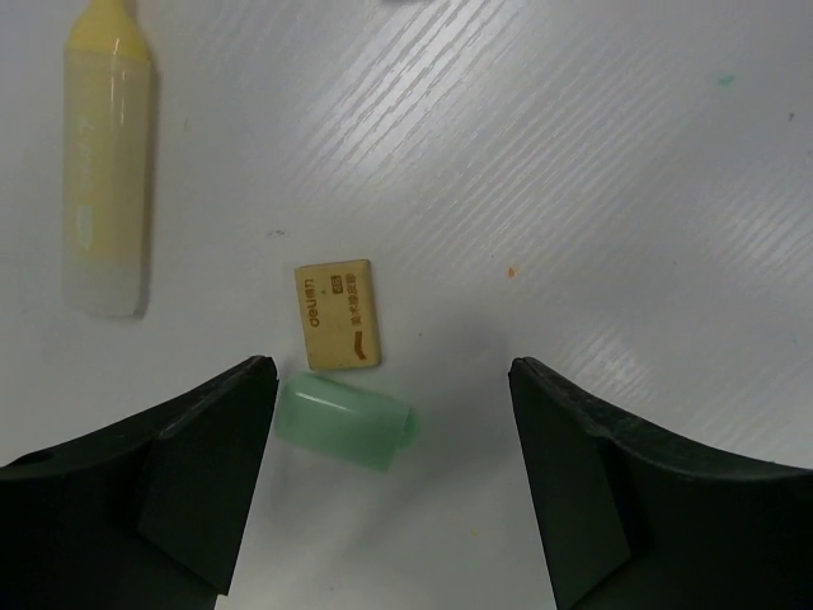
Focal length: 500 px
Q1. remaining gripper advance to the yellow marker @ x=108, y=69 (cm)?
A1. 6.3cm.

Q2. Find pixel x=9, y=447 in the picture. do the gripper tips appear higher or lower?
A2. Higher.

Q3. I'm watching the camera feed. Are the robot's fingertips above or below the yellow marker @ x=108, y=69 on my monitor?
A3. Below.

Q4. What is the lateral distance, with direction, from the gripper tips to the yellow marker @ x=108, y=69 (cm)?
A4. Left 8.1cm.

